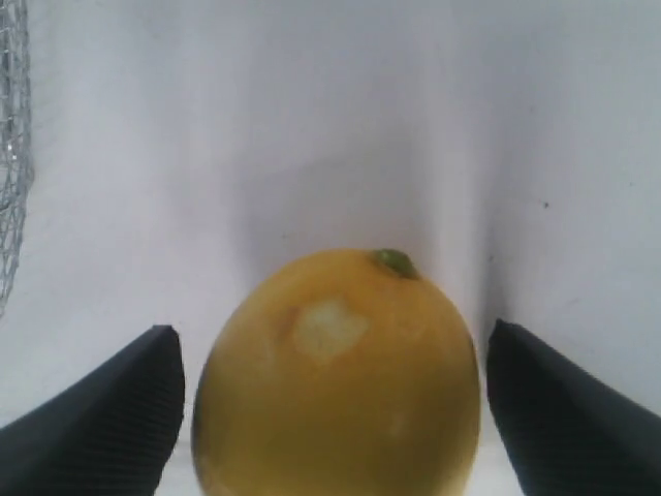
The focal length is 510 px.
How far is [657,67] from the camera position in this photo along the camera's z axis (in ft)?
0.373

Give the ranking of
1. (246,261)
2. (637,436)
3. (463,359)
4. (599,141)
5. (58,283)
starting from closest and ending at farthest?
1. (637,436)
2. (463,359)
3. (599,141)
4. (246,261)
5. (58,283)

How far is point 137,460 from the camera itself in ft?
0.310

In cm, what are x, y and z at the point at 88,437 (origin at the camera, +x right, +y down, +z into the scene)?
(-3.6, 3.1, 7.6)

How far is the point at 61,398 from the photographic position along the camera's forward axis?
84 millimetres

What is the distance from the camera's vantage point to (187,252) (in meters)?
0.150

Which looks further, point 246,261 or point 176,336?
point 246,261

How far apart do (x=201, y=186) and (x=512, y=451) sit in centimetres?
10.3

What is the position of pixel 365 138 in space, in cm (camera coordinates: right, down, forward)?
(0.9, -2.2, 13.3)

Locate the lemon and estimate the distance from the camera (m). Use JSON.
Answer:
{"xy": [336, 382], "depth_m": 0.084}

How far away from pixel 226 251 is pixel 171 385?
0.045 m

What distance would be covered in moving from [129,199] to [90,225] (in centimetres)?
1.6

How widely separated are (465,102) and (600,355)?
0.222 ft

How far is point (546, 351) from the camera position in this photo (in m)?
0.100

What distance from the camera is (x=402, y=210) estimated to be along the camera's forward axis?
5.16 inches

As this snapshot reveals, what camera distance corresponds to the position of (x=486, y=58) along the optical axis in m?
0.124

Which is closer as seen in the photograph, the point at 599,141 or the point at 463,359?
the point at 463,359

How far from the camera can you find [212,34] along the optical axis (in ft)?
0.474
